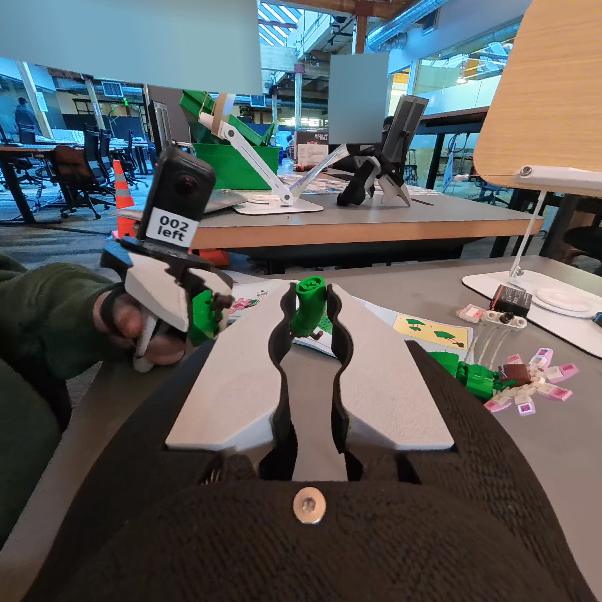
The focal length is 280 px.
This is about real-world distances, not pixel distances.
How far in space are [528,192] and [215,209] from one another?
193.3 centimetres

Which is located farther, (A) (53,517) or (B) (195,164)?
(B) (195,164)

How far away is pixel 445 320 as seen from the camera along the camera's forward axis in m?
0.345

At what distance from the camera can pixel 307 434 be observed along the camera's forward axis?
0.205 meters

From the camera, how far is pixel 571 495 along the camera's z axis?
165 millimetres

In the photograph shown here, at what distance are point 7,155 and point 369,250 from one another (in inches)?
178.78

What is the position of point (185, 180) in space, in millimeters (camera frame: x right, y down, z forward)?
(-98, -101, 246)

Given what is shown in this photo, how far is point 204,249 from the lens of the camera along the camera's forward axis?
17.13 inches

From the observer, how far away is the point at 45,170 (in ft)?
14.332

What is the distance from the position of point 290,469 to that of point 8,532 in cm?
16.5

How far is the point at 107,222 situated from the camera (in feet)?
11.393

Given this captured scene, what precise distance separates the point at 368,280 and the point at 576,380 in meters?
0.271

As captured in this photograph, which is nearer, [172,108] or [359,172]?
[359,172]

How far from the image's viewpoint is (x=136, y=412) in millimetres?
72

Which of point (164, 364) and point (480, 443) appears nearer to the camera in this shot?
point (480, 443)

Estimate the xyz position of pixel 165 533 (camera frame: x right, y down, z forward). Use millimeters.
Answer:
(-23, 39, 46)

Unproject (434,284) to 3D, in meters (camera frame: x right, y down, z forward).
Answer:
(0.212, -0.025, 0.438)

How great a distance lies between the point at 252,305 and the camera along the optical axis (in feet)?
1.159

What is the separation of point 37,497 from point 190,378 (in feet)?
0.590

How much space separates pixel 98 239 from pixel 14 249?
622 mm

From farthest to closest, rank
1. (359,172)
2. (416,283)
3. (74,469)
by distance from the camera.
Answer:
(359,172)
(416,283)
(74,469)

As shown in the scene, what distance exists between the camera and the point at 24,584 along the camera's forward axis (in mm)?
135

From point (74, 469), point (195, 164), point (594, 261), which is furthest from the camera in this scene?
point (594, 261)
